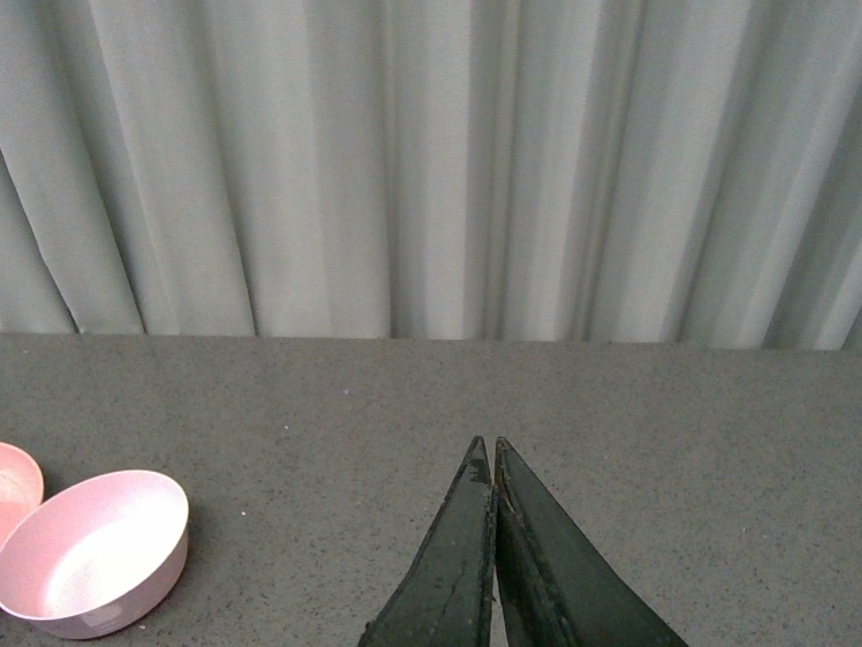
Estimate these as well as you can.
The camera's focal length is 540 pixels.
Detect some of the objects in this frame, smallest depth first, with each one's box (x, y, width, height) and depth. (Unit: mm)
1. pink bowl: [0, 470, 189, 169], 406 mm
2. pink bowl: [0, 442, 43, 105], 461 mm
3. gray curtain: [0, 0, 862, 349], 628 mm

